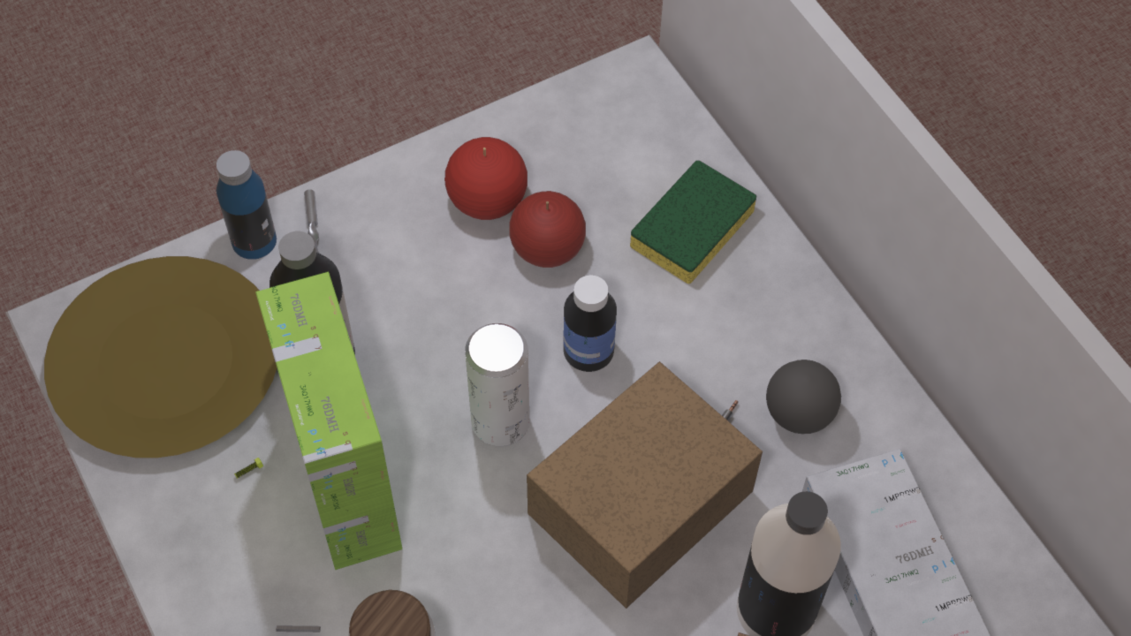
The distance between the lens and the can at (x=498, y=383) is 1.37 m.
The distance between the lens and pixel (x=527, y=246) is 1.53 m.
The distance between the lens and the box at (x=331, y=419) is 1.25 m.
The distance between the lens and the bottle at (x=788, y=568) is 1.25 m.
